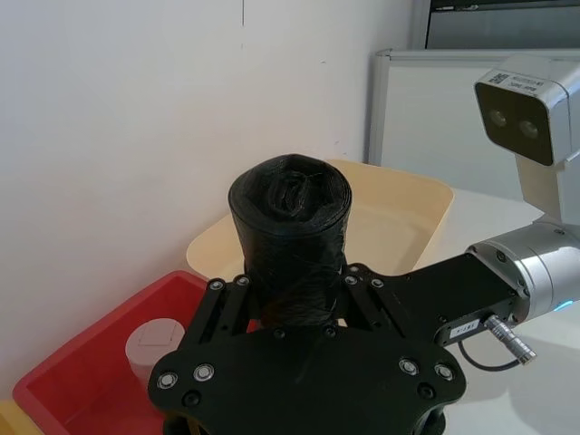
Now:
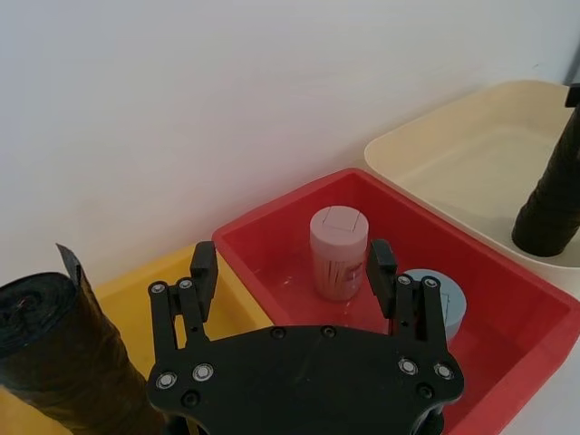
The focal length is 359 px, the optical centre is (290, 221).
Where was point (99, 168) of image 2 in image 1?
out of view
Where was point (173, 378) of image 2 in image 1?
on the gripper
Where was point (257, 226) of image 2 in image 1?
[74, 360]
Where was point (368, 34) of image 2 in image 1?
[167, 148]
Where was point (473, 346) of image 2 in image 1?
hidden
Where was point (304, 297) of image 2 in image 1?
[141, 422]
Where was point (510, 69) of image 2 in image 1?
[314, 149]
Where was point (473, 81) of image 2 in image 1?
hidden
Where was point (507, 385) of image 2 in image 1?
out of view
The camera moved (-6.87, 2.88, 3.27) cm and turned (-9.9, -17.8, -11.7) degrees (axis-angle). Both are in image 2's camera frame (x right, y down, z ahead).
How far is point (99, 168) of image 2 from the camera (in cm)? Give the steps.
Same point in image 1: out of view, so can't triangulate
Depth by eye ≈ 28.5 cm
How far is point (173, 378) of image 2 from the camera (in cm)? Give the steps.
Same point in image 1: it moves with the camera, so can't triangulate
Depth by eye ≈ 9.9 cm
